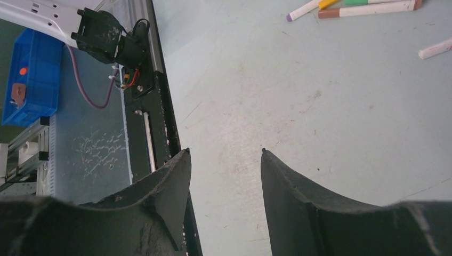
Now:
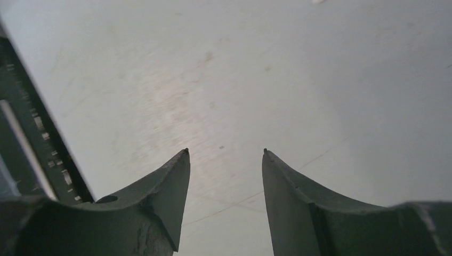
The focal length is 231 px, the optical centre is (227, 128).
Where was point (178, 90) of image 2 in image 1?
[286, 117]
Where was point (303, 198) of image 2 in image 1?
on the gripper
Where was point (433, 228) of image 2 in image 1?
on the gripper
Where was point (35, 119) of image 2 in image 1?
[165, 128]
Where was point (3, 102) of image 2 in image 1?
[145, 114]
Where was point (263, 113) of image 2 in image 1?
[362, 143]
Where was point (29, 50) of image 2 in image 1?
[175, 80]
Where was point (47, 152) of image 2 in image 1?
[165, 154]
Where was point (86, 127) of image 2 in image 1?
[201, 138]
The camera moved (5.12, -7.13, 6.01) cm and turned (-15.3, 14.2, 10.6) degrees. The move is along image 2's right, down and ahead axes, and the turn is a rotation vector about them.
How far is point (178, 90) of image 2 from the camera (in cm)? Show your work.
Same point in image 1: (286, 117)
Lens distortion: small
With the camera's turn undone = (286, 117) rotated by (15.3, -14.2, -10.6) degrees = (220, 48)
Shift in x = 220 − 178 = 42 px
Pixels from centre = 220 − 227 = -7 px
Depth = (focal length × move right − pixels from centre × move ahead) ÷ shift = (231 × 5.12 − (-7) × 6.01) ÷ 42 = (1182.72 − (-42.07)) ÷ 42 = 1224.79 ÷ 42 = 29.2 cm
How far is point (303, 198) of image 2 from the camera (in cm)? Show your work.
Same point in image 1: it moves with the camera, so can't triangulate
Estimated depth ≈ 7.4 cm
